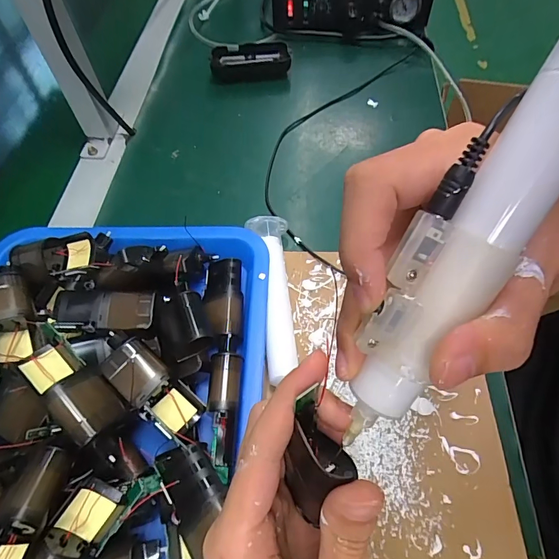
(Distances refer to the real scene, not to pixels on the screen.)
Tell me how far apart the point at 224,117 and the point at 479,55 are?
1.942 metres

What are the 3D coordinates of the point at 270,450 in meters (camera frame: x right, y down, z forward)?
(-0.004, 0.067, 0.154)

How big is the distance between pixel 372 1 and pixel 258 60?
0.615 feet

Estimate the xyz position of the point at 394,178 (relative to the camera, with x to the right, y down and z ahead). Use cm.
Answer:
(3.7, -3.3, 12.7)

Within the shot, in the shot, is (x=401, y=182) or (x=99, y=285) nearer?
(x=401, y=182)

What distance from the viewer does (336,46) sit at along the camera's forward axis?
1.988 ft

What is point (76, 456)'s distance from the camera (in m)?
0.258

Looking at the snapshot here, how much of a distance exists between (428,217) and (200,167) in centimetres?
38.5

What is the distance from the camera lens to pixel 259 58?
584 millimetres

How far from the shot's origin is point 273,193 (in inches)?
17.50

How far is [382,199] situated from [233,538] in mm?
137

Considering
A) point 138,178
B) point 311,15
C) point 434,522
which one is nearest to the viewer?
point 434,522

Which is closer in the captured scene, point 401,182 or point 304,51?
point 401,182

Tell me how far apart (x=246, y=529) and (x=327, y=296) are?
0.781 ft

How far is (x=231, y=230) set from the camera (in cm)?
36.8

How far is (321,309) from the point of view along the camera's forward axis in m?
0.361

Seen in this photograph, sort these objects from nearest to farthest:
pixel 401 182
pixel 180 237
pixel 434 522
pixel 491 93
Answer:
pixel 401 182
pixel 434 522
pixel 180 237
pixel 491 93

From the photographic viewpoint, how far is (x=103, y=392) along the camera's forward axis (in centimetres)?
26.6

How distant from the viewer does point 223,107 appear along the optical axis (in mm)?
532

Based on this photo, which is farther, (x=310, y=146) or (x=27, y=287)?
(x=310, y=146)

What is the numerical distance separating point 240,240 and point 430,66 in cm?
43.3

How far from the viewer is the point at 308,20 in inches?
24.16

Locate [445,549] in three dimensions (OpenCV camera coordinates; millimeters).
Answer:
(111, 180, 264)
